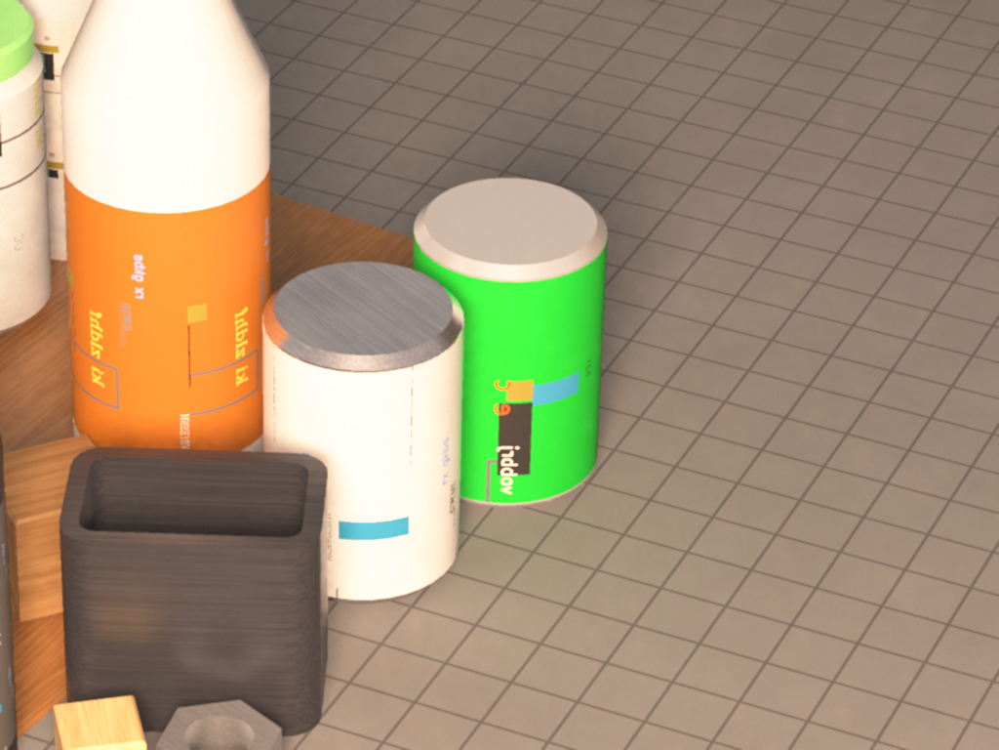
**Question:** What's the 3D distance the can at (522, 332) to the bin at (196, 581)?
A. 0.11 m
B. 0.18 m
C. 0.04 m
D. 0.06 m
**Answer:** B

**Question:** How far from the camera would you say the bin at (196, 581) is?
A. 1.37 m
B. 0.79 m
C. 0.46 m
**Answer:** A

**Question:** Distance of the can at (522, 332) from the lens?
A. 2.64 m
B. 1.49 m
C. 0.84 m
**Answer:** B

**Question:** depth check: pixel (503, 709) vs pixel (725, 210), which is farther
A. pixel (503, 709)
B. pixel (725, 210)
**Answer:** B

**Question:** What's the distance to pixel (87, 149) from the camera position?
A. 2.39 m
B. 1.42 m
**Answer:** B

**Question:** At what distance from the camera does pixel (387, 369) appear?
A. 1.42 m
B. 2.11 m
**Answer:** A

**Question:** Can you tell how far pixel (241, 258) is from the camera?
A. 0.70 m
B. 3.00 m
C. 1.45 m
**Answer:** C

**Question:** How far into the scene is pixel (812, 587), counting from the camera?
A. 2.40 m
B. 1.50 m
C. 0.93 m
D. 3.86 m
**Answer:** B

